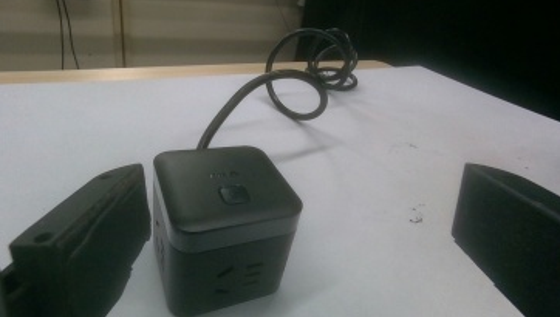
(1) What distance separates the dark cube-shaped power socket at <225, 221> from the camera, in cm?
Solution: 13.4 centimetres
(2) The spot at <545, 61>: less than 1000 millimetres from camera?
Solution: yep
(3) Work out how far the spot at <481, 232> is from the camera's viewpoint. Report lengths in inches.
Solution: 3.3 inches
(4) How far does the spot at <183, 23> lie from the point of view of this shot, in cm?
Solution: 143.7 centimetres
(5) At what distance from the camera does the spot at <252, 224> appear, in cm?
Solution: 13.9 centimetres
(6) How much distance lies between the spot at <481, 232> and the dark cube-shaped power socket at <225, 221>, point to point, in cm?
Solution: 8.8 centimetres
